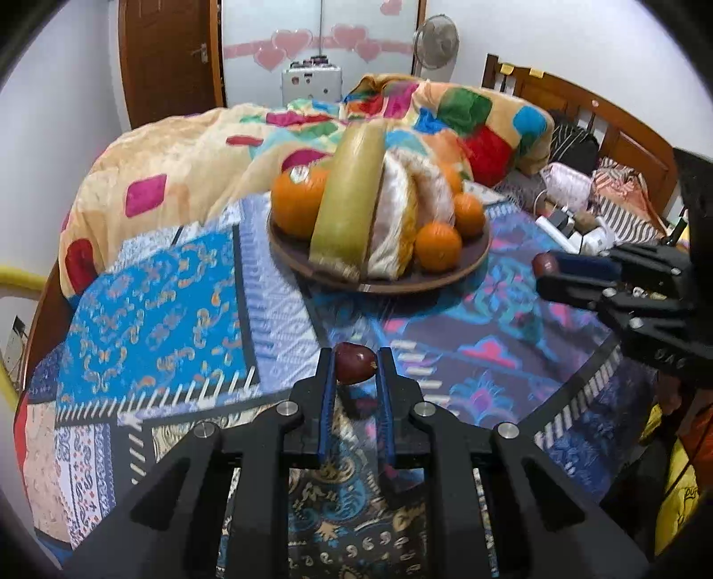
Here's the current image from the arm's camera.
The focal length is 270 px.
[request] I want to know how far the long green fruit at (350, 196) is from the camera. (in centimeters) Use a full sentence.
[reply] The camera sees the long green fruit at (350, 196) at a depth of 15.9 cm.
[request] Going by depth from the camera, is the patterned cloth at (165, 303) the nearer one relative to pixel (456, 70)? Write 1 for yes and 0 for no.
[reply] 1
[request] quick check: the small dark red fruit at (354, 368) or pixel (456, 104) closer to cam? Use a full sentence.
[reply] Of pixel (456, 104) and the small dark red fruit at (354, 368), the one nearer the lens is the small dark red fruit at (354, 368).
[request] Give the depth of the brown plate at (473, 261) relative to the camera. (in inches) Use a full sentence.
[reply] Looking through the camera, the brown plate at (473, 261) is about 7.3 in away.
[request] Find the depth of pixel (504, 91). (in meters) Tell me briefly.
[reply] The distance from the camera to pixel (504, 91) is 1.100 m.
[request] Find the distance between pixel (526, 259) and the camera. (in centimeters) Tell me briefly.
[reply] Pixel (526, 259) is at a depth of 22.3 cm.
